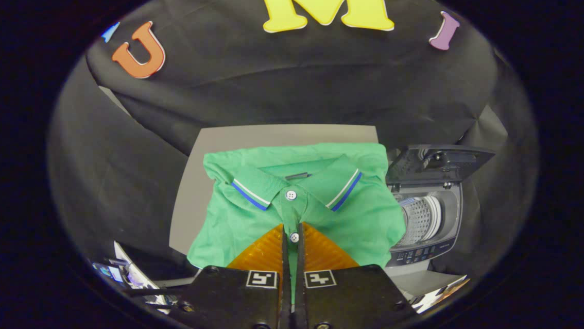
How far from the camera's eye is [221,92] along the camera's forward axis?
0.542 m

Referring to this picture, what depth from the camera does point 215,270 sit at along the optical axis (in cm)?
6.0

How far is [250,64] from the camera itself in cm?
42.4

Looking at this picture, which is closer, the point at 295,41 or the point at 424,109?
the point at 295,41

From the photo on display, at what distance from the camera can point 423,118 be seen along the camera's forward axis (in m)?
0.643

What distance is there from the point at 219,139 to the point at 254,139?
7.6 centimetres

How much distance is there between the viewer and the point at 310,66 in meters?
0.439

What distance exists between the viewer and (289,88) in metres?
0.545

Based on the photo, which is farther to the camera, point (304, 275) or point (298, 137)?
point (298, 137)

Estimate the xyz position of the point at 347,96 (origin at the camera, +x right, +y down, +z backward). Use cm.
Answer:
(22.1, -31.0, -58.0)

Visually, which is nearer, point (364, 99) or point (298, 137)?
point (298, 137)

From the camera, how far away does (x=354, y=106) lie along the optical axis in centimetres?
64.3

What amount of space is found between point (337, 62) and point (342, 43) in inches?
3.43

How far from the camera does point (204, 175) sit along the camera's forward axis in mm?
260

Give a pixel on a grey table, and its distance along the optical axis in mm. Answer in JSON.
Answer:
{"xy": [192, 190], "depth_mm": 252}

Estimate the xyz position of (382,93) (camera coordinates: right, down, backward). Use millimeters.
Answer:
(367, -331, -541)

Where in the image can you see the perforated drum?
(419, 220)

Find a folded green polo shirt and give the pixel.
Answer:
(249, 220)

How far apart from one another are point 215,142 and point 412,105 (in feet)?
2.699

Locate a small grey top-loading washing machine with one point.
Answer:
[450, 204]

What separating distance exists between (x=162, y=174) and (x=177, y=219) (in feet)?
2.339
